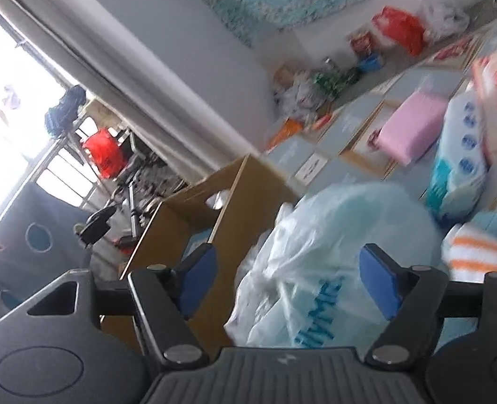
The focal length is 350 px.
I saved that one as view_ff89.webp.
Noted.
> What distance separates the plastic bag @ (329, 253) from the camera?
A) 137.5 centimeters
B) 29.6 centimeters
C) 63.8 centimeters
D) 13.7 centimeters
B) 29.6 centimeters
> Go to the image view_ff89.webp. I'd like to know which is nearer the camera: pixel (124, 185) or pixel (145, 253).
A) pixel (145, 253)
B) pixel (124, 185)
A) pixel (145, 253)
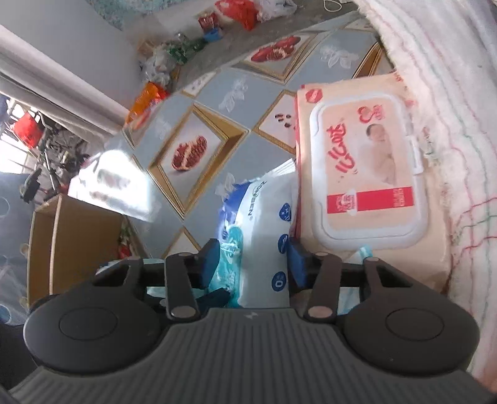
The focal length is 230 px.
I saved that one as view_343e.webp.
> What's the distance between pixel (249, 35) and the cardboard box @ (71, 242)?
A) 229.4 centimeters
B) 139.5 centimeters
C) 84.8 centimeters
B) 139.5 centimeters
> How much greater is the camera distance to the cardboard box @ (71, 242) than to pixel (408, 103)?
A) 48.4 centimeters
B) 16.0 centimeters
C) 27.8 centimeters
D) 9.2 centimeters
D) 9.2 centimeters
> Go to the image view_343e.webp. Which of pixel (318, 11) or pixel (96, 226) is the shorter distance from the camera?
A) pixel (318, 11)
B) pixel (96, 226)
B) pixel (96, 226)
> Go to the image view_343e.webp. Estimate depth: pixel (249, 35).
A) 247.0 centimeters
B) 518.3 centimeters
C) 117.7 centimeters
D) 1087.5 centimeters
C) 117.7 centimeters
